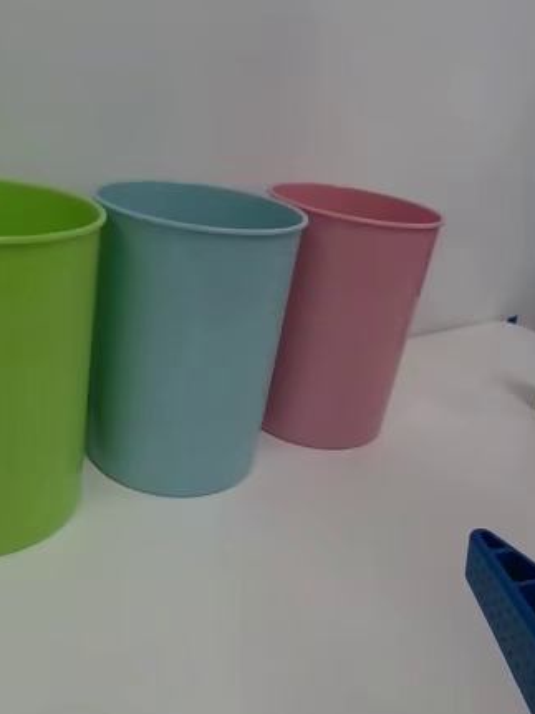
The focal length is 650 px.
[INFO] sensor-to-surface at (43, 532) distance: 44 centimetres
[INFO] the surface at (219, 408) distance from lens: 49 centimetres
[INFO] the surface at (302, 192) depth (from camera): 65 centimetres
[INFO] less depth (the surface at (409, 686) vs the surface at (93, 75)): the surface at (409, 686)
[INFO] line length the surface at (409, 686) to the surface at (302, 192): 45 centimetres
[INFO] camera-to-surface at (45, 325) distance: 38 centimetres
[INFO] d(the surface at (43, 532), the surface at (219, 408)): 15 centimetres
